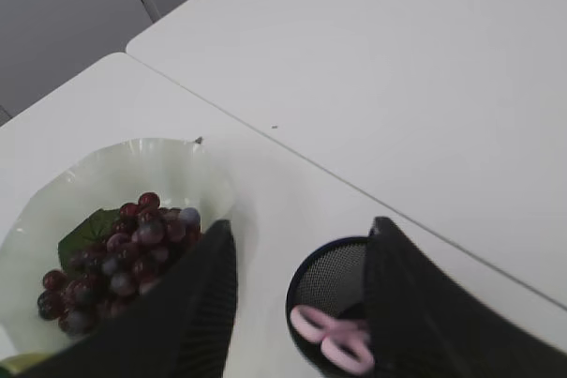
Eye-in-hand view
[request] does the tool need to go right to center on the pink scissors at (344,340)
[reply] Yes.
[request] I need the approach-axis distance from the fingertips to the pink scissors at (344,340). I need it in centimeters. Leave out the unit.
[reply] 7.5
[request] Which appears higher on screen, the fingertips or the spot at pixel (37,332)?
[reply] The fingertips.
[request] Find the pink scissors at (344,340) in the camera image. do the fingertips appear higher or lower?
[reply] Higher.
